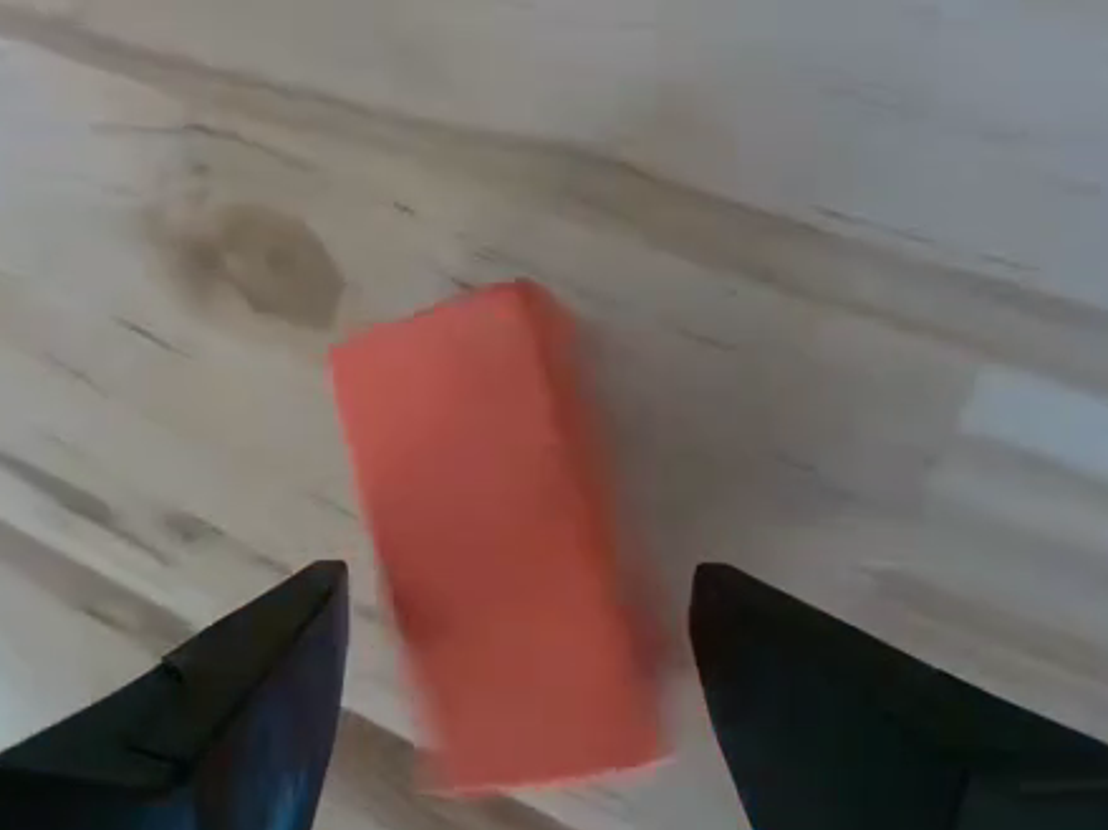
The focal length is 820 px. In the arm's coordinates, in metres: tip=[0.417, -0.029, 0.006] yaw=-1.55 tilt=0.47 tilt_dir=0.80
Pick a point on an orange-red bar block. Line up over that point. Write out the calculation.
Orange-red bar block: at (493, 541)
Spot straight below the gripper: (535, 604)
Offset right in the image ≈ -0.003 m
Offset up in the image ≈ 0.010 m
Image right, in the arm's axes = (cos(yaw), sin(yaw)) = (cos(-1.55), sin(-1.55)) = (0.021, -1.000)
Image up, in the arm's axes = (-sin(yaw), cos(yaw)) = (1.000, 0.021)
Move = offset right × image right + offset up × image up = -0.003 × (0.021, -1.000) + 0.010 × (1.000, 0.021) = (0.010, 0.003) m
Target = tip + move = (0.417, -0.029) + (0.010, 0.003) = (0.427, -0.026) m
Length of the move = √(0.010² + 0.003²) = 0.010 m
Already lined up (within 0.02 m)? 0.010 < 0.02, so yes
